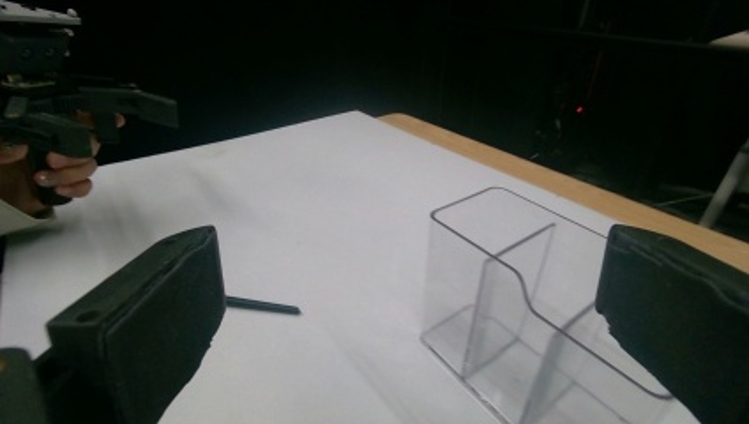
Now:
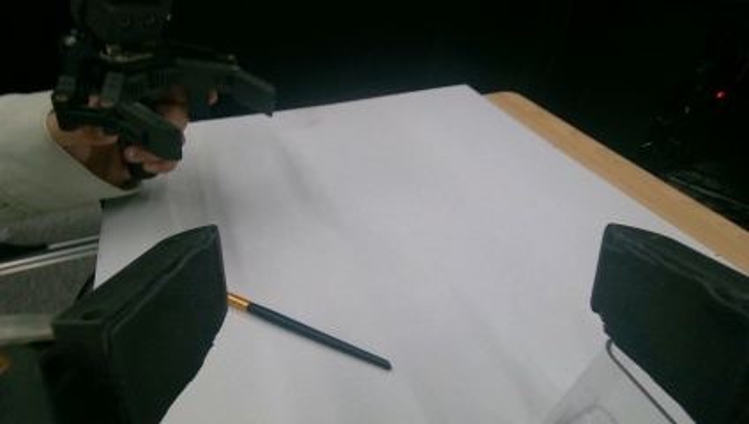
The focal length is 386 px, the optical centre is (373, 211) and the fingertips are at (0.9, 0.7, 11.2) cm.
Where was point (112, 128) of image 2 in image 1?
[20, 137]
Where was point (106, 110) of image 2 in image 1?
[12, 120]
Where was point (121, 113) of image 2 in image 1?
[28, 123]
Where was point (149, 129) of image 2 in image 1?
[58, 130]
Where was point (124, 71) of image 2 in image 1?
[28, 96]
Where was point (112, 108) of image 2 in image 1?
[18, 118]
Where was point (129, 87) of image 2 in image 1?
[34, 108]
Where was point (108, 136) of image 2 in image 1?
[17, 150]
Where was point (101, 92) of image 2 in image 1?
[5, 110]
